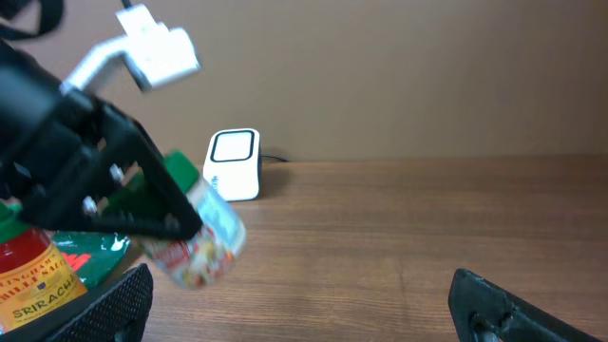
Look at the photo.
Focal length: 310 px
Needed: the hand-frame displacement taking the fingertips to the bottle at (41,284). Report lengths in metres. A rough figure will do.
left: 0.19m, down: 0.10m, forward: 0.10m

